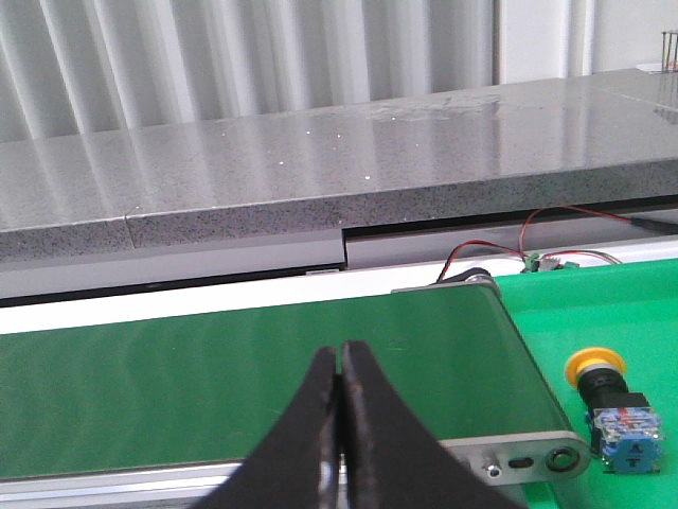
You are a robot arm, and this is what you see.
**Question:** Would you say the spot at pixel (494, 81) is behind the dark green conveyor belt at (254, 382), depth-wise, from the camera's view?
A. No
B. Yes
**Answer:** B.

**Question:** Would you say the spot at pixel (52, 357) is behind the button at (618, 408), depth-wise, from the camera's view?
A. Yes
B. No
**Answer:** A.

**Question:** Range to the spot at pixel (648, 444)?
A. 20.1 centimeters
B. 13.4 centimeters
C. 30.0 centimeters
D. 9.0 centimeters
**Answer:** C.

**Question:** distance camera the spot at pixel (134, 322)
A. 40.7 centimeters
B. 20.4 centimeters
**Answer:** A.

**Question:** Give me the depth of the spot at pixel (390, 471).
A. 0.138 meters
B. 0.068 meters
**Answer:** B.

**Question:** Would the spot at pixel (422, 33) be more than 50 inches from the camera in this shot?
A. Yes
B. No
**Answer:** B.

